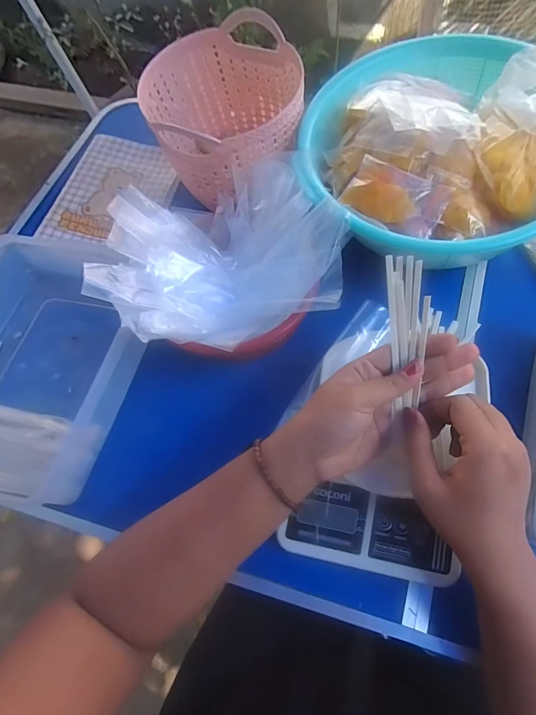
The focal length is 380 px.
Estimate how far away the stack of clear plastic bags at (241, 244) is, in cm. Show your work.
Opposite edges: (81, 288), (346, 233)
Actual size ~ 26.3 cm
Apparent size = sqrt((346 - 81)**2 + (288 - 233)**2) = 271 px
Distance = focal length * actual size / apparent size = 380 * 26.3 / 271 = 36.9 cm
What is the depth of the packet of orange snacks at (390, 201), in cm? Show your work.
Opposite edges: (354, 175), (442, 214)
Actual size ~ 9.5 cm
Apparent size = sqrt((442 - 354)**2 + (214 - 175)**2) = 96 px
Distance = focal length * actual size / apparent size = 380 * 9.5 / 96 = 37.6 cm
